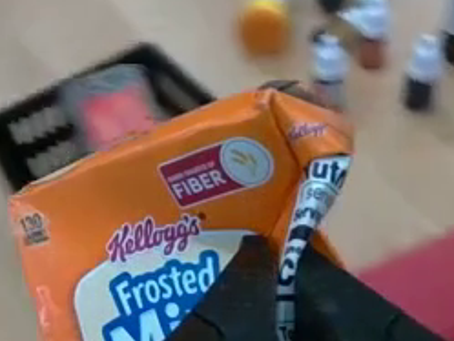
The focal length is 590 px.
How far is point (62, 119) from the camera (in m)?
0.330
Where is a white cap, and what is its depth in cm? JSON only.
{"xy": [423, 68], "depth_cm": 33.6}
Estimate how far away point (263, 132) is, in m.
0.109
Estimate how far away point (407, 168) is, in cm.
32.8
